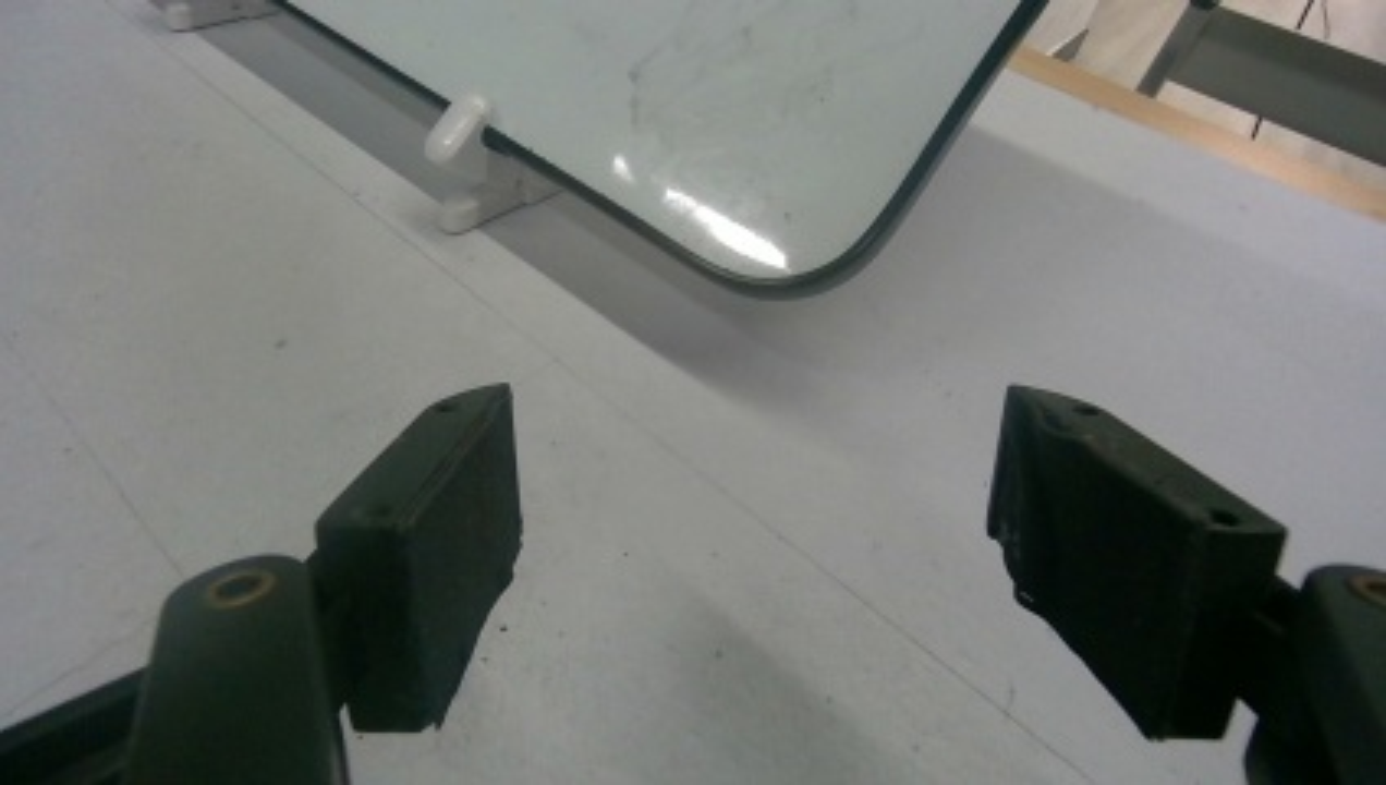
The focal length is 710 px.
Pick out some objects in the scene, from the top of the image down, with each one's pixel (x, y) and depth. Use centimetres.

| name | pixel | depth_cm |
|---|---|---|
| glass panel | [766, 142] | 17.3 |
| white plastic holder | [491, 184] | 21.6 |

